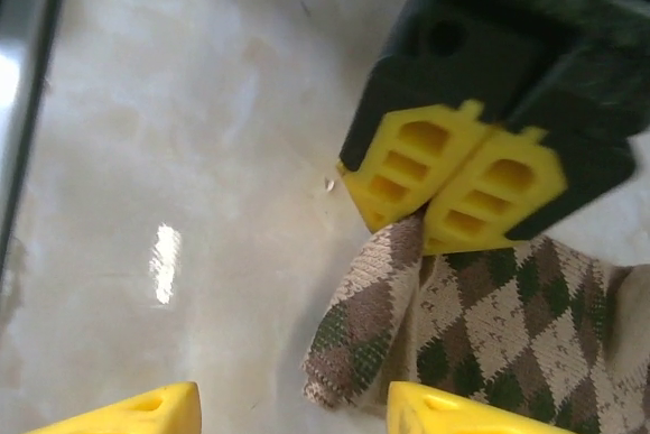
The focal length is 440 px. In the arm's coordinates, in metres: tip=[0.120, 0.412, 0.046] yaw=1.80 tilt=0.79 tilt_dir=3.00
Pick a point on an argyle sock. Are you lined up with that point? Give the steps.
Argyle sock: at (493, 312)
Where the gripper would land if it went straight down: (250, 394)
Offset right in the image ~ 0.080 m
Offset up in the image ~ 0.025 m
Image right, in the arm's axes = (cos(yaw), sin(yaw)) = (cos(1.80), sin(1.80)) = (-0.227, 0.974)
Image up, in the arm's axes = (-sin(yaw), cos(yaw)) = (-0.974, -0.227)
Move = offset right * image right + offset up * image up = 0.080 * (-0.227, 0.974) + 0.025 * (-0.974, -0.227) = (-0.043, 0.072) m
Goal = tip + move = (0.120, 0.412) + (-0.043, 0.072) = (0.077, 0.484) m
Length of the move = sqrt((-0.043)**2 + 0.072**2) = 0.084 m
Lined up (within 0.02 m)? 0.084 >= 0.02, so no
